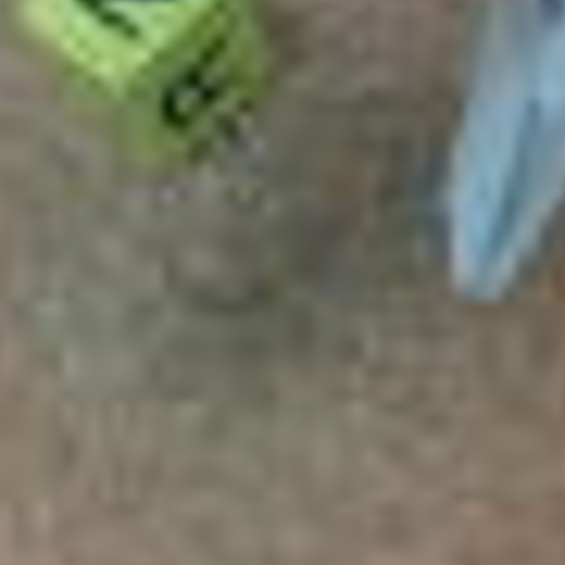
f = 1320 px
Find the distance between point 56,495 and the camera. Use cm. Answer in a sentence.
It's roughly 25.6 centimetres from the lens.

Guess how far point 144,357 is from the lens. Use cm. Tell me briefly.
Looks like 26.6 centimetres.

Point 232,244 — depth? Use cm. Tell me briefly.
Roughly 27.2 centimetres.

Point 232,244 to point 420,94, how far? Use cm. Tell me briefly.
Somewhere around 5.0 centimetres.

